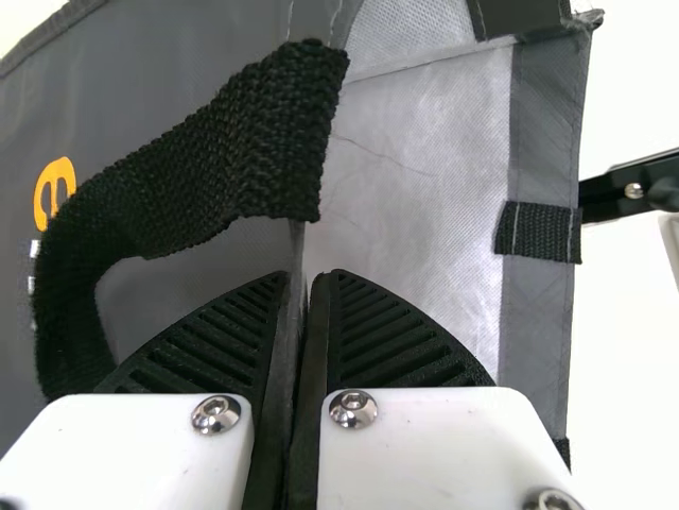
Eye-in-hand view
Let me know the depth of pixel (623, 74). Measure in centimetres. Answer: Depth: 34.7 centimetres.
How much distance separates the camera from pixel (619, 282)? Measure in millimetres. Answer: Maybe 397 millimetres.
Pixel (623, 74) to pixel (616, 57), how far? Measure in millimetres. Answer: That's roughly 15 millimetres.
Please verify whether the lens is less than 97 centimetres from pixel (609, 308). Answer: Yes.
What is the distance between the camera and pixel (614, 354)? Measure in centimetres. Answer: 39.7 centimetres.
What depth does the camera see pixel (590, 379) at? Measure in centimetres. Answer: I'd estimate 40.9 centimetres.
